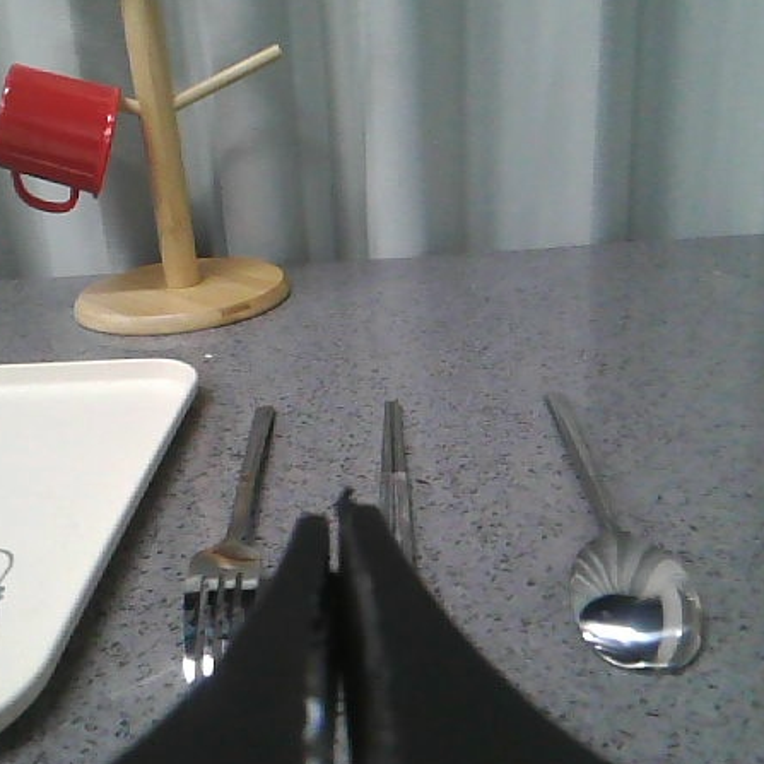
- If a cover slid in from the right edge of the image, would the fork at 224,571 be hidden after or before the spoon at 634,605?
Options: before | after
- after
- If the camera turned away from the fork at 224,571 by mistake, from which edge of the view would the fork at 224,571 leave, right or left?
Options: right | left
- left
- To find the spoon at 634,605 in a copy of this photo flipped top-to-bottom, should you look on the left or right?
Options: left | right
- right
